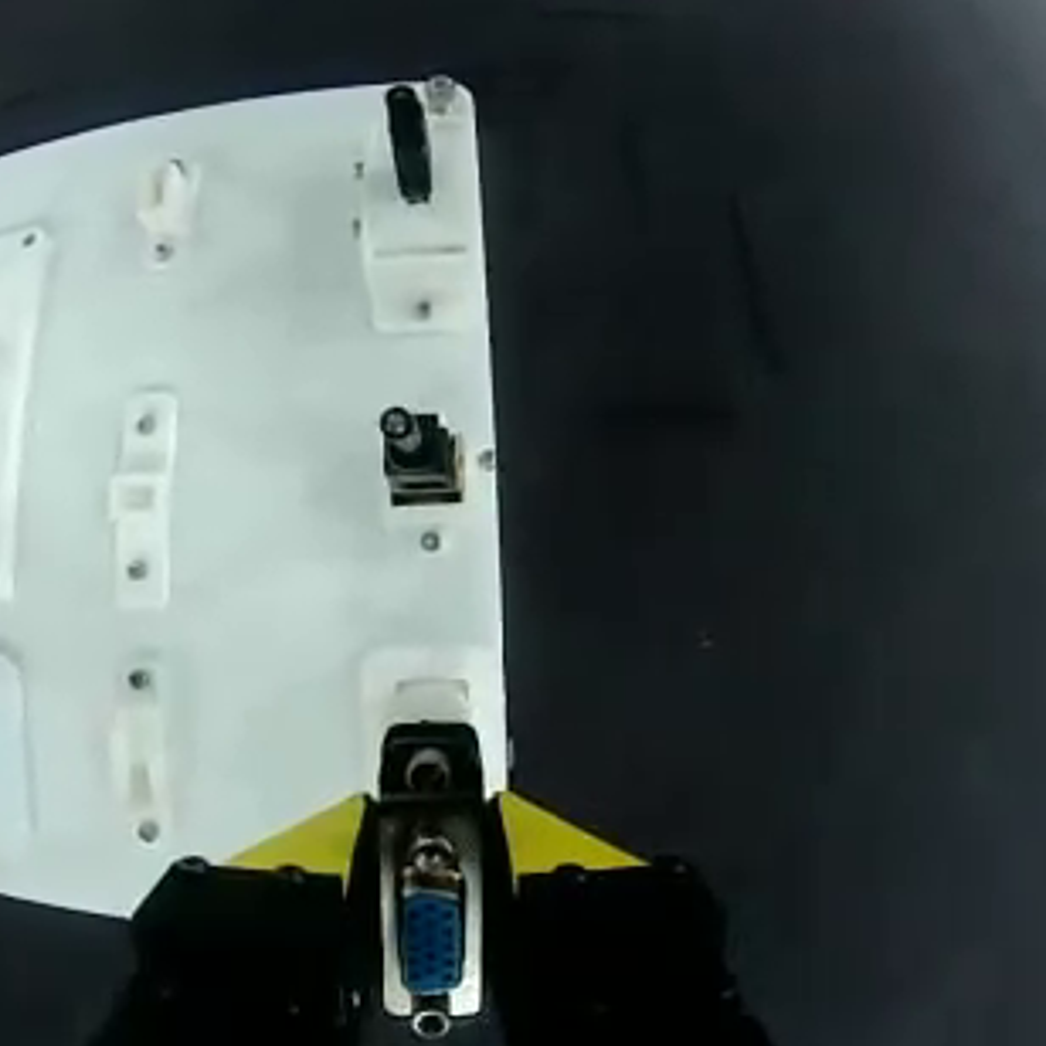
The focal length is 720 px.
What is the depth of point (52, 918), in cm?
17.2
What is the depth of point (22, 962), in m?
0.17
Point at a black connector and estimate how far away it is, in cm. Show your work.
Position in the image: (419, 456)
Edge pixels: (422, 412), (422, 504)
Span in pixels = 504 - 412 = 92 px
Real span ~ 2.1 cm
Distance from the camera = focal length * real span / span in pixels = 720 * 2.1 / 92 = 16.4 cm
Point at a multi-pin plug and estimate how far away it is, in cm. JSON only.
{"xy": [426, 942], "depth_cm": 8.7}
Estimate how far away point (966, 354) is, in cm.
19.5
